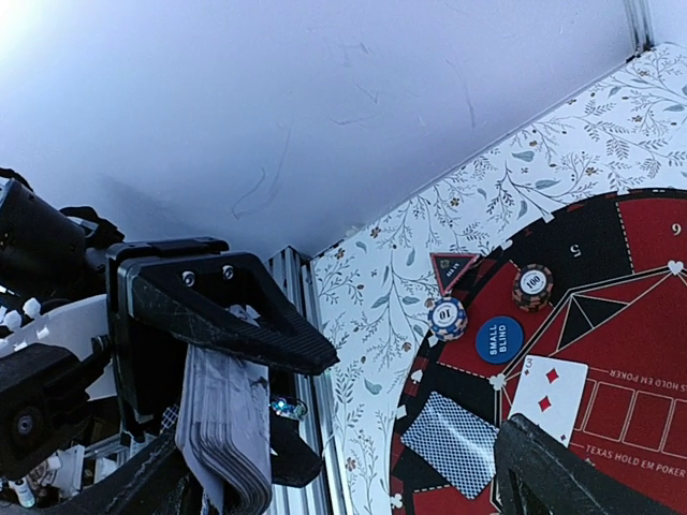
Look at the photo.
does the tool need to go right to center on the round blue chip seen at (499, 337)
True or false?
true

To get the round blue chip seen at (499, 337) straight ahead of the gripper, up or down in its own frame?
down

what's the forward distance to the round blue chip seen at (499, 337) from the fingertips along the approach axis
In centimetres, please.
20.0 cm

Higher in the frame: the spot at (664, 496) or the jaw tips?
the jaw tips

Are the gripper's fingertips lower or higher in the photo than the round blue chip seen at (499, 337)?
lower

